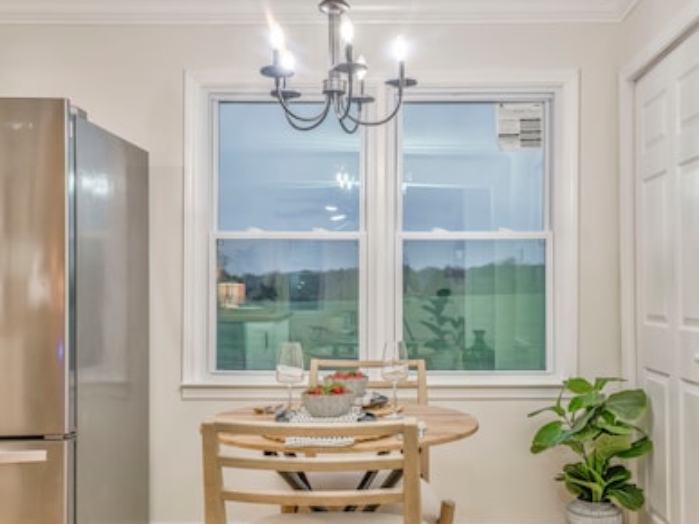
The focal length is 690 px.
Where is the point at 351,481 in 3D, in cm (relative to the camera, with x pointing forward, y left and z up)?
(248, -1, -79)

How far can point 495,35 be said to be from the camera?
3.37 metres

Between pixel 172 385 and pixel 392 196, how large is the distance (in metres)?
1.42

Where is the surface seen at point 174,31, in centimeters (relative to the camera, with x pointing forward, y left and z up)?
(348, 85, 112)

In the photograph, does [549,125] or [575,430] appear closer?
[575,430]

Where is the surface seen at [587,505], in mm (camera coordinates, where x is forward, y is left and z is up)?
(2944, -1045, -1065)

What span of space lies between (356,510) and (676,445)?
1308mm

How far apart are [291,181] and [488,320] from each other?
121cm

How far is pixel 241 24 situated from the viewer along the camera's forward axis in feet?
11.3

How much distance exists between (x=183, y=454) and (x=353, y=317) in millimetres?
1048

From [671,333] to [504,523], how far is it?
1.25m

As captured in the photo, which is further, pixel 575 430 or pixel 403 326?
pixel 403 326

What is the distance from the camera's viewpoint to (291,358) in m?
2.37

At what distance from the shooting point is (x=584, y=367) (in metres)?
3.27

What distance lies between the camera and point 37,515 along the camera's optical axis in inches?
100

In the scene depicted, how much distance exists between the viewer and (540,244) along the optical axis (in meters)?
3.42

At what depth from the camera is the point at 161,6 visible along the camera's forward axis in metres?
3.44

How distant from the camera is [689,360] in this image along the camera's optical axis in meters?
2.54

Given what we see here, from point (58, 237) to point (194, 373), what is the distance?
1080 millimetres

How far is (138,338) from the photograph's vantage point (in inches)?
129
